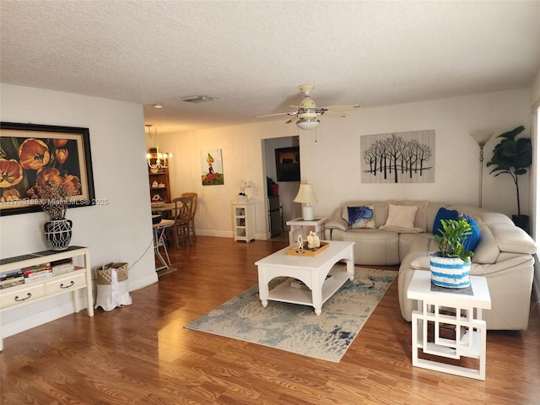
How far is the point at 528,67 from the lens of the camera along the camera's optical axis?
357cm

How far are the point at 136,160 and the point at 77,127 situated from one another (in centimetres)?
81

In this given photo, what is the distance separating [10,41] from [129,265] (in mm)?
2795

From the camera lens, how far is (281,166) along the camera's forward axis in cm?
793

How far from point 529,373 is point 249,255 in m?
4.21

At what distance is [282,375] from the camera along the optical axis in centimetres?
251

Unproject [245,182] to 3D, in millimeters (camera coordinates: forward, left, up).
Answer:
(7410, 507, 404)

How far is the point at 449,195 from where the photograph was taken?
5.32 meters

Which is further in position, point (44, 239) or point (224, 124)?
point (224, 124)

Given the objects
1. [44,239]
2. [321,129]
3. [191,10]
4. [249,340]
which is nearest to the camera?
[191,10]

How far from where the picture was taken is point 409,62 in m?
3.18

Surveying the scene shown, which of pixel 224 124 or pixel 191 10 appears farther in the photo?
pixel 224 124

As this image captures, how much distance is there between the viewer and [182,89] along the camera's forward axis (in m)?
3.86

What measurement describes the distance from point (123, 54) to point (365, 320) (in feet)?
9.75

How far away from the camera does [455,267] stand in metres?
2.47

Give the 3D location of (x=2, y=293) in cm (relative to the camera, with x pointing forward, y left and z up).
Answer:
(301, 222, -75)

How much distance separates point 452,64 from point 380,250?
101 inches

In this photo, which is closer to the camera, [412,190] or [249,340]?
[249,340]

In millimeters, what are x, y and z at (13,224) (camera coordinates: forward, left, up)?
(3389, 2394, -200)

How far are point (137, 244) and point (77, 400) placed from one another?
2.40 metres

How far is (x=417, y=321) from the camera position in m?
2.68

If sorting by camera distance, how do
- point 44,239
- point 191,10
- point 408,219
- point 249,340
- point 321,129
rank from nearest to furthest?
point 191,10 < point 249,340 < point 44,239 < point 408,219 < point 321,129

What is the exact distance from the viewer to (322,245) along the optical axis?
13.7 feet
